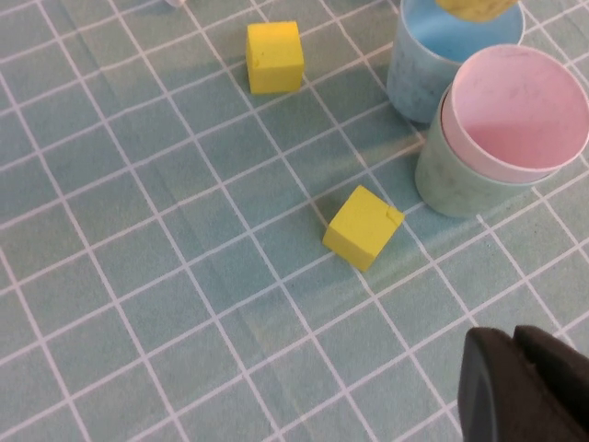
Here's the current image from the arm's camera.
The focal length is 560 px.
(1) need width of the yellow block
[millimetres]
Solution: 35
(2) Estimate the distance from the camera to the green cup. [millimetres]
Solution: 325
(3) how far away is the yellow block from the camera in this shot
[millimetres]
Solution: 340
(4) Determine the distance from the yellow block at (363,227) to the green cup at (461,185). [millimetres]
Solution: 62
